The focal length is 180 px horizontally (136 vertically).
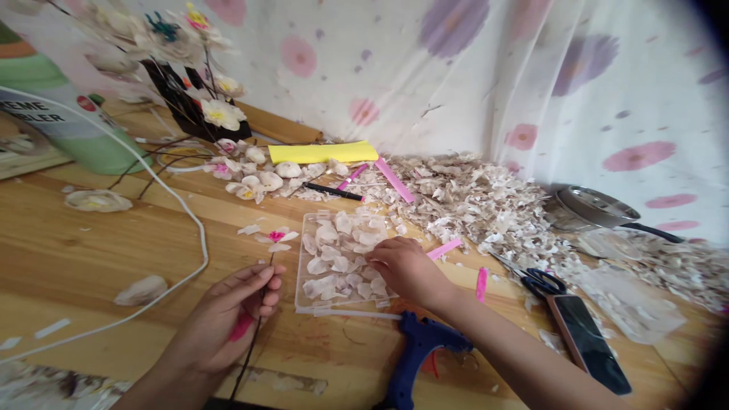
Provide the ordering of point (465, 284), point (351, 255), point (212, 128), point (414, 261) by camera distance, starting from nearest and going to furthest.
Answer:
point (414, 261)
point (351, 255)
point (465, 284)
point (212, 128)

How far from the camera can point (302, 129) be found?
0.465 m

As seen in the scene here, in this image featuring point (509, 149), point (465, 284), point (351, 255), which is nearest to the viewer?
point (351, 255)

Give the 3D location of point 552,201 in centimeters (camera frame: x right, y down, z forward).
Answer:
(50.7, -1.7, 48.8)

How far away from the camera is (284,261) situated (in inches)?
10.52

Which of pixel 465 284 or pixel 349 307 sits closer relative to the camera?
pixel 349 307

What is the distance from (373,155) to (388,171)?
0.071 m

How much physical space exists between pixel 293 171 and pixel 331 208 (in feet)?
0.414

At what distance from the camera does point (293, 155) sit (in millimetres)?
399

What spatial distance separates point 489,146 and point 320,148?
1.366ft

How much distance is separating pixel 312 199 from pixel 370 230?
142 millimetres

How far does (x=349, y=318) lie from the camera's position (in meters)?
0.243

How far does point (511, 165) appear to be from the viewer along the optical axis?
465 millimetres

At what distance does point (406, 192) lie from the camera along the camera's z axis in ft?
1.339

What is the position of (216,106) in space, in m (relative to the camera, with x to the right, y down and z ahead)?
(-0.238, -0.211, 0.283)

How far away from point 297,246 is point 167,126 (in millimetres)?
459

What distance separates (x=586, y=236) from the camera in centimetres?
50.5

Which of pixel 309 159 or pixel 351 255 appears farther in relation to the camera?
pixel 309 159

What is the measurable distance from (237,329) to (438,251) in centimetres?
32.6

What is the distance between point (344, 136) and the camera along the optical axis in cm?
49.9

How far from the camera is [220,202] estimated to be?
309 mm

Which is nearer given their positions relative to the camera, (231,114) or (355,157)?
(231,114)

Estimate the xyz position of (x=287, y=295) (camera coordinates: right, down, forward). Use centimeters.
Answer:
(-10.8, 16.1, 24.3)
